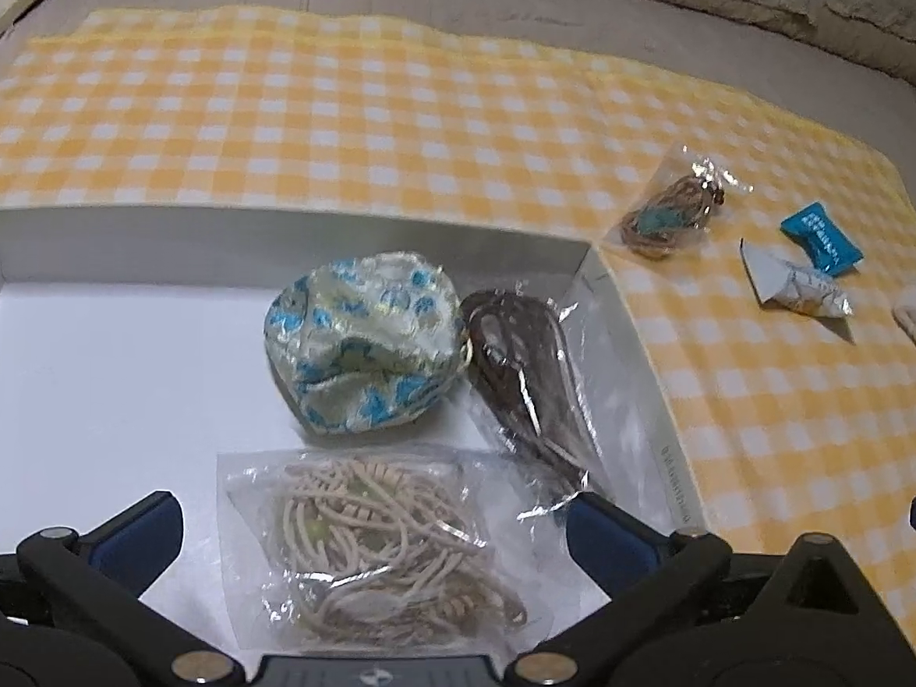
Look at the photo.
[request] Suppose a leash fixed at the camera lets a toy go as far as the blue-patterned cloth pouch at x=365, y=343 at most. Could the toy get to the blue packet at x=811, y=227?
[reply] No.
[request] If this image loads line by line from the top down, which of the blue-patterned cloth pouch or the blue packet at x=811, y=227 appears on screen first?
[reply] The blue packet.
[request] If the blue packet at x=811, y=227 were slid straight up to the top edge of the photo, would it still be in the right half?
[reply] Yes.
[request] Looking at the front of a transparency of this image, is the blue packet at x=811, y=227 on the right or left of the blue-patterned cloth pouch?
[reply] Right.
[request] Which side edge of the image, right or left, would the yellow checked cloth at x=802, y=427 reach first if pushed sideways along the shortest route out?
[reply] Right.
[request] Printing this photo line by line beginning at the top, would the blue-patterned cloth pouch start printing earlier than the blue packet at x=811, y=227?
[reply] No.
